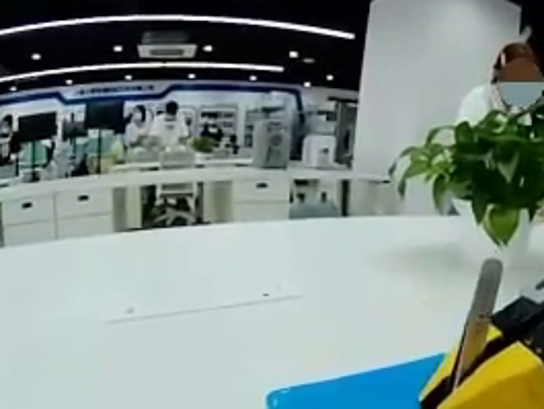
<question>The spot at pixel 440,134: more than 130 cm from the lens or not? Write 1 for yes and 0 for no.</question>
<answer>0</answer>
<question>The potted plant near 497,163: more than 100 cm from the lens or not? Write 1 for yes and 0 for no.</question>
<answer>0</answer>
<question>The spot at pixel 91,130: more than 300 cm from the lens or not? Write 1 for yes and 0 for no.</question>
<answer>1</answer>
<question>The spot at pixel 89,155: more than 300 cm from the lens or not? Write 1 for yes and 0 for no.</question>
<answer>1</answer>
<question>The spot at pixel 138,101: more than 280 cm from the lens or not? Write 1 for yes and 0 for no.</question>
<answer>1</answer>
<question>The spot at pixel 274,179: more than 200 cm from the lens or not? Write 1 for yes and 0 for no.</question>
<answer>1</answer>
